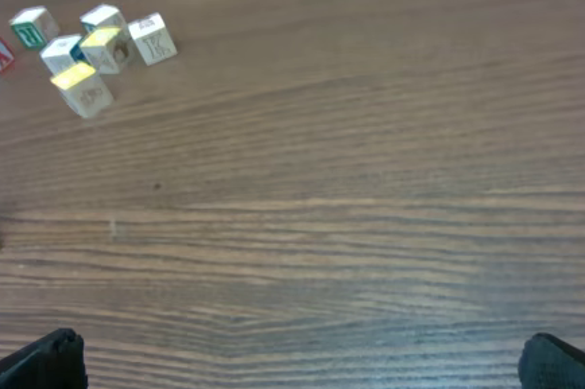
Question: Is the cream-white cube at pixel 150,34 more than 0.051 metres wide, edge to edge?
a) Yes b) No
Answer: b) No

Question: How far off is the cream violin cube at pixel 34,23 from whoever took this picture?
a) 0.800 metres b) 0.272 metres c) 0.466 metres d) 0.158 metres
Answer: c) 0.466 metres

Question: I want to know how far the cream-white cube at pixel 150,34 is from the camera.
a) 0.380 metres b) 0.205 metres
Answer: a) 0.380 metres

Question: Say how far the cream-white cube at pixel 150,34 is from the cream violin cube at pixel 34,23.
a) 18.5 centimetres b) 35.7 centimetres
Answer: a) 18.5 centimetres

